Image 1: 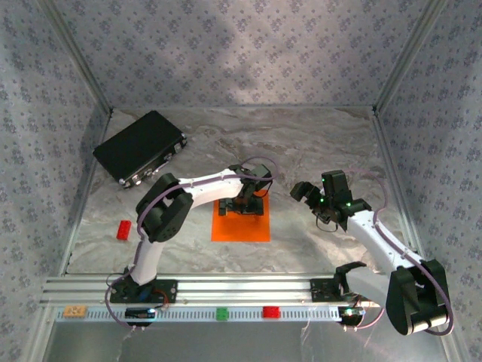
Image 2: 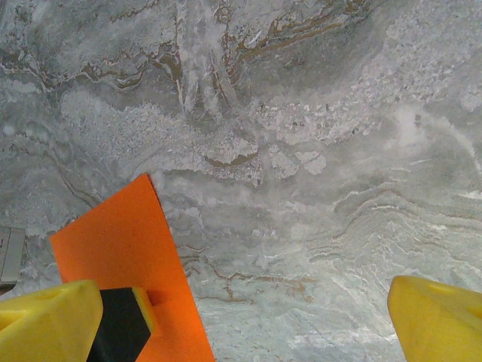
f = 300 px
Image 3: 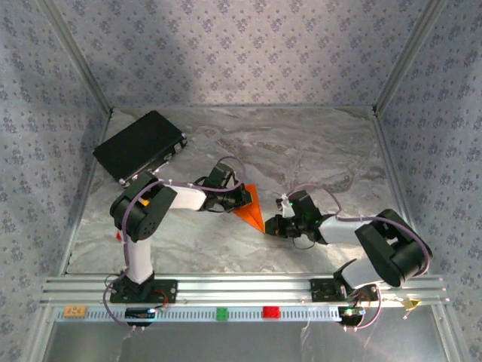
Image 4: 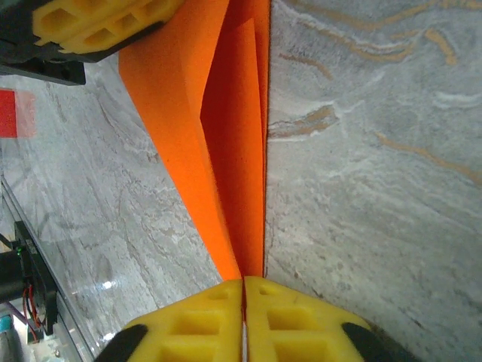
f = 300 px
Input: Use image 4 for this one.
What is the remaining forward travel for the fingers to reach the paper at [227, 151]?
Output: 0.022 meters.
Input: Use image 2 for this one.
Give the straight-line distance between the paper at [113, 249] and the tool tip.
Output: 0.207 meters.
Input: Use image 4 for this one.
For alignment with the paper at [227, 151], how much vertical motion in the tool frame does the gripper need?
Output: Up: 0.040 meters.
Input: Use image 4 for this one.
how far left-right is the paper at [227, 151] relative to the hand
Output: Left: 0.006 meters.
